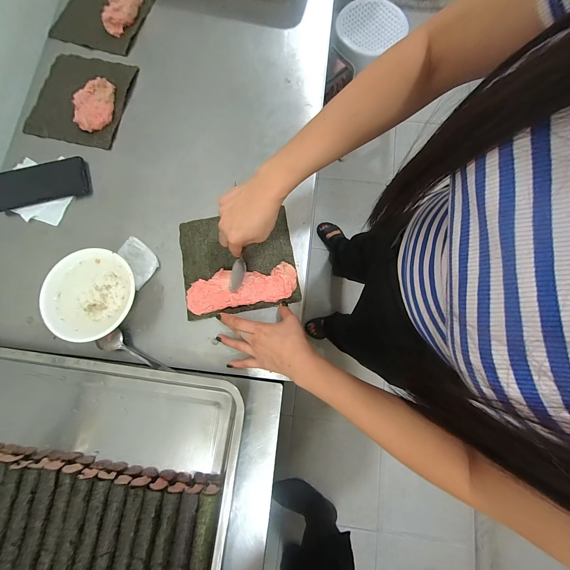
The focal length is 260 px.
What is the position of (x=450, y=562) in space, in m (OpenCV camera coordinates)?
(0.668, 1.125, 1.038)

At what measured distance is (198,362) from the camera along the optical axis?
1.385 ft

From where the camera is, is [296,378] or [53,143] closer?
[296,378]

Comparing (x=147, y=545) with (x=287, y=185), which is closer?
(x=287, y=185)

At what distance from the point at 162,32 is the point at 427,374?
0.864 metres

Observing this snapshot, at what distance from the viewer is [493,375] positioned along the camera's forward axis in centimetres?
14.1

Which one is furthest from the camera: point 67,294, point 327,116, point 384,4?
point 384,4

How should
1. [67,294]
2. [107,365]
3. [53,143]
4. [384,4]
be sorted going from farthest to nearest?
[384,4]
[53,143]
[67,294]
[107,365]

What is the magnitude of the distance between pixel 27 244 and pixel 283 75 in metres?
0.582

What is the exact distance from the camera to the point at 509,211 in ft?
0.446

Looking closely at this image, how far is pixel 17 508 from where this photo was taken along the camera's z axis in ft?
1.180

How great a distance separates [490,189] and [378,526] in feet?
4.537

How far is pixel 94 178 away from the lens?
489 mm

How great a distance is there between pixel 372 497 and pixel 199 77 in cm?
153.5

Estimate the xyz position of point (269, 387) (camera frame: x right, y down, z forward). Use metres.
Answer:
(-0.025, 0.169, 0.423)

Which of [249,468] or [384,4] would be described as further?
[384,4]

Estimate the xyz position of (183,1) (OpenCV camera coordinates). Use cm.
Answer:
(-22.5, -62.6, 56.8)

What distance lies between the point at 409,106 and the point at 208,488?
560mm

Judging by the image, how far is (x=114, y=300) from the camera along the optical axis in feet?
1.405

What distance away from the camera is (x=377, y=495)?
1100 mm

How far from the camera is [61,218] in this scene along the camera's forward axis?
472 millimetres

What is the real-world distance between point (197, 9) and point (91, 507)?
3.107 ft

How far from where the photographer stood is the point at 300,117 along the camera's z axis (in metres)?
0.507
